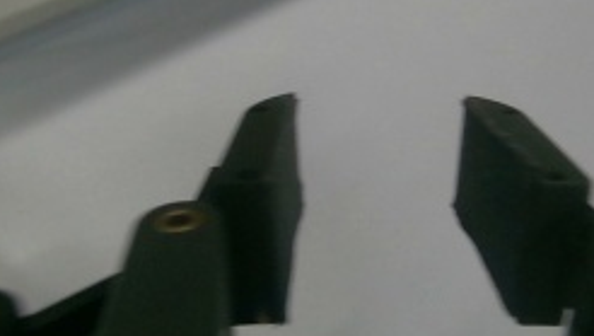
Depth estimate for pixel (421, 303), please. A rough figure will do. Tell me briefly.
Maybe 170 mm.
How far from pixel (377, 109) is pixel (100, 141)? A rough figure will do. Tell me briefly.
Close to 108 mm.
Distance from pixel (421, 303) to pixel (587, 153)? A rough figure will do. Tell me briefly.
Roughly 98 mm in a straight line.
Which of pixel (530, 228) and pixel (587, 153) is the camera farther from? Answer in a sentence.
It would be pixel (587, 153).
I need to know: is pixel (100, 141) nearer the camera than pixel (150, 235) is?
nope
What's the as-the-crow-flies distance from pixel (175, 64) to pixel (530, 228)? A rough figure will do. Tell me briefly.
Somewhere around 180 mm.
